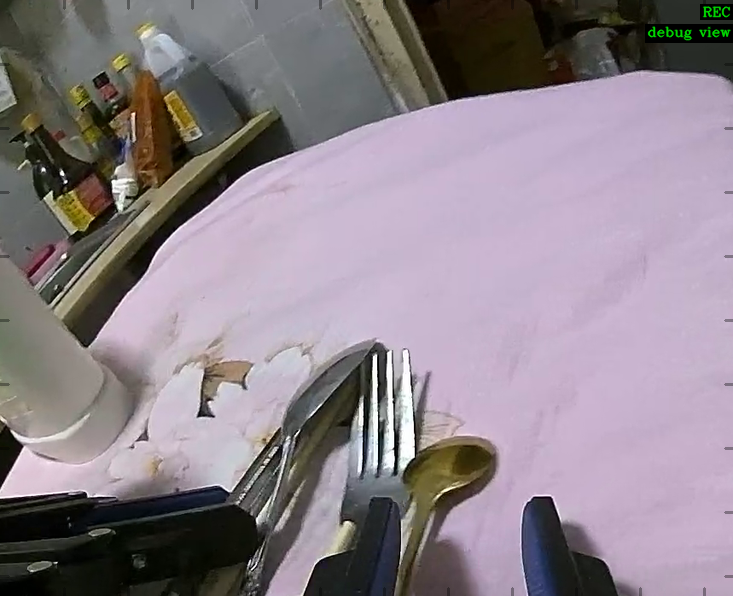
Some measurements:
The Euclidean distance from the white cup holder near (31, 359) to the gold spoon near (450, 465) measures 0.231 m.
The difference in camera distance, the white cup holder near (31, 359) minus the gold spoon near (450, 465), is 0.096 m.
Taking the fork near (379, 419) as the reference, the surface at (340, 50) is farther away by 0.541 m.
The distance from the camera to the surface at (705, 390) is 0.124 m.
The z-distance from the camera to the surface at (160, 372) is 0.289 m.
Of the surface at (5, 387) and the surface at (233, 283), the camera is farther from the surface at (233, 283).
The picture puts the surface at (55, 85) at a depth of 0.969 m.
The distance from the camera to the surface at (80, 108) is 0.917 m.
